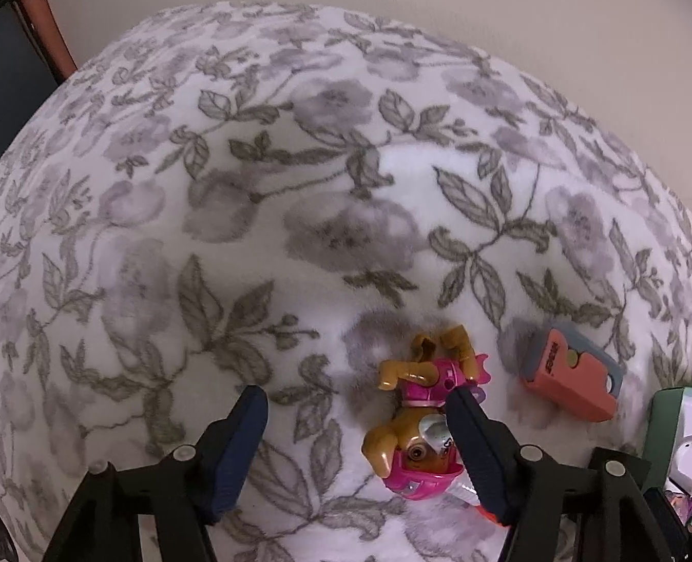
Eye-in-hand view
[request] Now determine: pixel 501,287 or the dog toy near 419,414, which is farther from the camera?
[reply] Pixel 501,287.
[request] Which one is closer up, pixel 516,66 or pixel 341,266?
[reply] Looks like pixel 341,266.
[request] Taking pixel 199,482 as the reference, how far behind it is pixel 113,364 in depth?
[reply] Approximately 8.4 centimeters.
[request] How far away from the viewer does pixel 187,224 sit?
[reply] Estimated at 17.8 centimeters.
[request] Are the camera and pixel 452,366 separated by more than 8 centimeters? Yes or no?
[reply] yes
